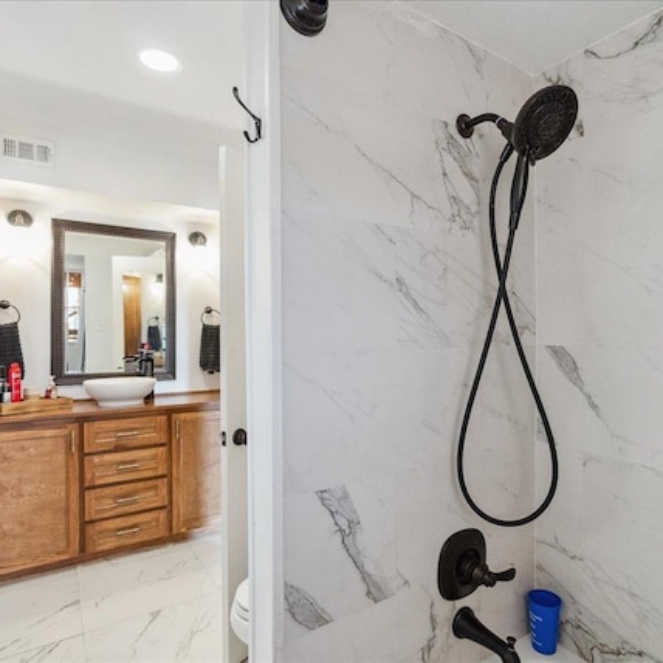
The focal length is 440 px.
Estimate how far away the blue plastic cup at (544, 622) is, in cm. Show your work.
Endpoints: (544, 588), (544, 655)
Physical size ~ 21.1 cm
Size in pixels = 655 - 588 = 67 px
Distance = focal length * physical size / size in pixels = 440 * 21.1 / 67 = 138.6 cm
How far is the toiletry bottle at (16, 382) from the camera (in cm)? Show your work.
Endpoints: (13, 361), (17, 402)
Physical size ~ 24.5 cm
Size in pixels = sqrt((17 - 13)**2 + (402 - 361)**2) = 41 px
Distance = focal length * physical size / size in pixels = 440 * 24.5 / 41 = 262.9 cm
